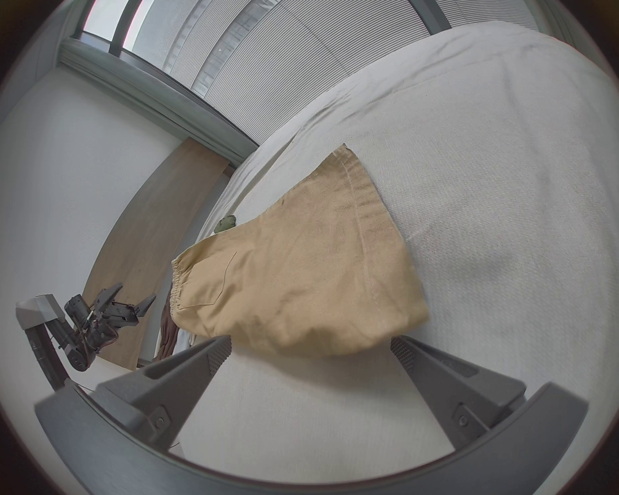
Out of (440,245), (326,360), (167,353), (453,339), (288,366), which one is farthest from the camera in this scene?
(167,353)

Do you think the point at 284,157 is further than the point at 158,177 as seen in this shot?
No

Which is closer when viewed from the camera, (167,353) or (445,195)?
(445,195)

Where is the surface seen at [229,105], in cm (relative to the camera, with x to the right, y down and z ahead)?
(-54.9, -97.9, 93.0)

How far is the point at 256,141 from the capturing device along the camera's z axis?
45.35 inches

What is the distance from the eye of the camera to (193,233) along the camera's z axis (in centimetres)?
94.8

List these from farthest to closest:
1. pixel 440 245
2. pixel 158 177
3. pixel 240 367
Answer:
pixel 158 177, pixel 240 367, pixel 440 245

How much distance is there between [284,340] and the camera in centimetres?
10.3

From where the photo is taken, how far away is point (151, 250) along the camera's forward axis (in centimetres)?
74.5

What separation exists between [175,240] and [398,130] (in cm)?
111.7

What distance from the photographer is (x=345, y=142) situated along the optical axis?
0.254m

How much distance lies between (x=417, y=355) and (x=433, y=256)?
2.48 inches

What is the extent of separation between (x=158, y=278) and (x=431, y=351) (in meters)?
1.106

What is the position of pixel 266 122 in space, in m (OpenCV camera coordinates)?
(-0.297, -0.855, 1.022)

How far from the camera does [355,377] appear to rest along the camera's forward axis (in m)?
0.097

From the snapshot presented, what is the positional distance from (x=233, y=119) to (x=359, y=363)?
4.838 ft

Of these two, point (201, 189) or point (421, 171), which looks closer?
point (421, 171)

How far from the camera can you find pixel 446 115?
0.438ft

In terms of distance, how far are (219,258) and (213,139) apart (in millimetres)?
1175

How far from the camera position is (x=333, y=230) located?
154mm

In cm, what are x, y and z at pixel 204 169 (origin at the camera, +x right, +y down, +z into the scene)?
(-74.8, -56.3, 106.5)

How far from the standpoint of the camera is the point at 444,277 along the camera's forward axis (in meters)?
0.087

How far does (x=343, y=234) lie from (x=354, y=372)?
10.4 cm
